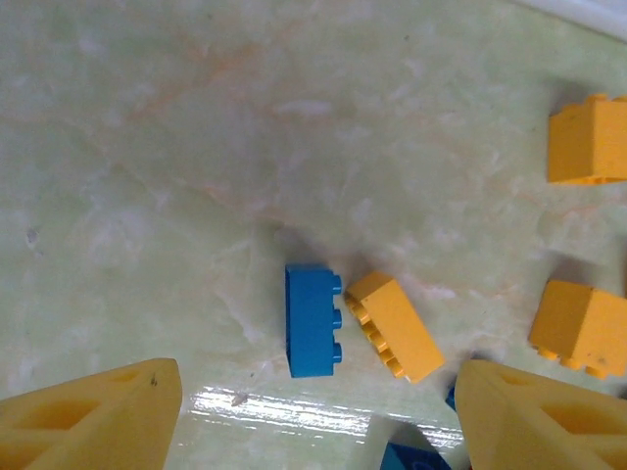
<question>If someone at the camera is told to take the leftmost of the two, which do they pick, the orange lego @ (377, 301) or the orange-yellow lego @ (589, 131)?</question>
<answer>the orange lego</answer>
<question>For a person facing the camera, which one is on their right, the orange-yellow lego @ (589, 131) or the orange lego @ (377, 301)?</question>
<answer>the orange lego</answer>
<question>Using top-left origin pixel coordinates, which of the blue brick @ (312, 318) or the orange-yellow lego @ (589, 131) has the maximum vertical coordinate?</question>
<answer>the blue brick</answer>
